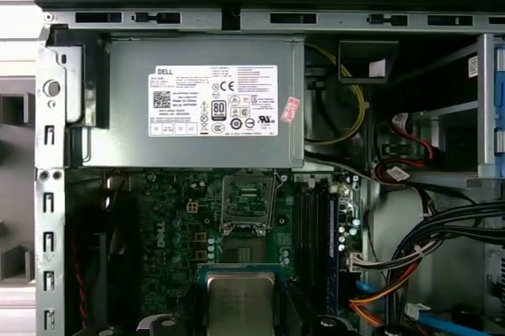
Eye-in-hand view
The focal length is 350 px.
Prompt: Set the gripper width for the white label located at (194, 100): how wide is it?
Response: Probably around 4.2 cm.

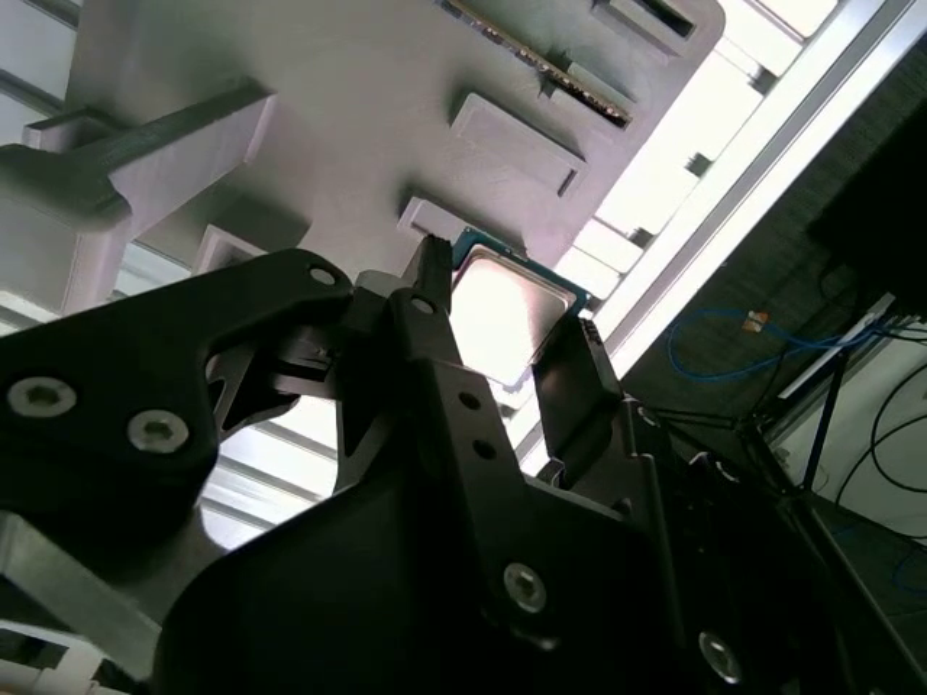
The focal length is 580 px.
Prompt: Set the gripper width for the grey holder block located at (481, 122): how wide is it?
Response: Probably around 1.7 cm.

